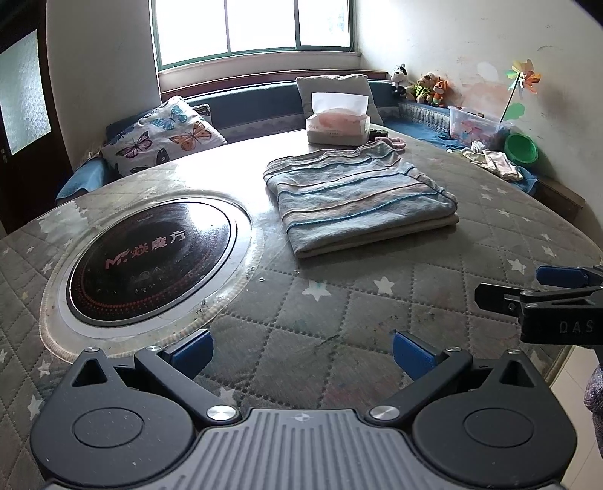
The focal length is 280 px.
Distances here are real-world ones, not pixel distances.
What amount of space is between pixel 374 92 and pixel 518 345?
235.5 centimetres

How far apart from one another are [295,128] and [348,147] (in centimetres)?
158.6

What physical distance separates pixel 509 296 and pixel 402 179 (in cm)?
23.8

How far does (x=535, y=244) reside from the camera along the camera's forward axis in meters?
0.282

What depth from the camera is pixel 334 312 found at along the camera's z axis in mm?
224

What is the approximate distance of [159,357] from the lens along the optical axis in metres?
0.086

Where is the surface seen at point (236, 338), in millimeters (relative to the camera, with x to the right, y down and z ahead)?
(-52, 57, 206)

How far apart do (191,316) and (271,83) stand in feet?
7.248

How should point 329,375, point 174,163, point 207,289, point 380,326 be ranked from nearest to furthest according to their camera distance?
point 329,375, point 380,326, point 207,289, point 174,163

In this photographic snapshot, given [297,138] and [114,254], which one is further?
[297,138]

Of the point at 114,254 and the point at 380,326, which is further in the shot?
the point at 114,254

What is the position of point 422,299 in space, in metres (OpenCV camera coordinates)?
(0.102, 0.031, 0.227)

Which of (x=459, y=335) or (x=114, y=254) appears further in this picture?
(x=114, y=254)

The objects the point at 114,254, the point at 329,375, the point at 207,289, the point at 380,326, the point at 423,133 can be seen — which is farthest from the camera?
the point at 423,133

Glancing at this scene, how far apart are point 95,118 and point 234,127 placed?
1049 mm

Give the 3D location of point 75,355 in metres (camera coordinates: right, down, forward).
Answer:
(-0.215, 0.085, 0.186)

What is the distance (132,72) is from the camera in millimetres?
1312

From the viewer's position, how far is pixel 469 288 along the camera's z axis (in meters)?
0.233

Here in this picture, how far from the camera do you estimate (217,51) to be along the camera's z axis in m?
2.014

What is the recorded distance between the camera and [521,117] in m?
1.228

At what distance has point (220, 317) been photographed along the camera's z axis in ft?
0.727

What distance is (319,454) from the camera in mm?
48

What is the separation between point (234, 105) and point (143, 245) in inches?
68.67
